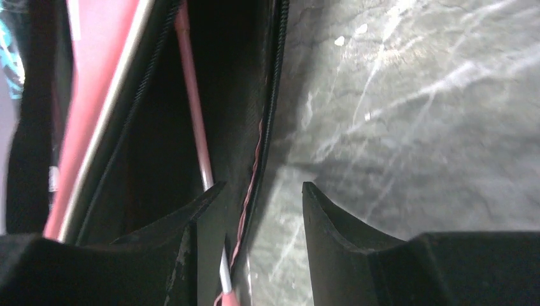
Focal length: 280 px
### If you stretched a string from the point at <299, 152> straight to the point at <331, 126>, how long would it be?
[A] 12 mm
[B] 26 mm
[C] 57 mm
B

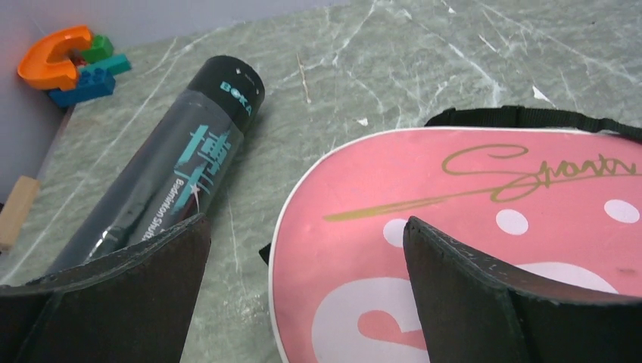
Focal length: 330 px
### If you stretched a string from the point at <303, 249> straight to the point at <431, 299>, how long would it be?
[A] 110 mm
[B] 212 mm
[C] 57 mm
A

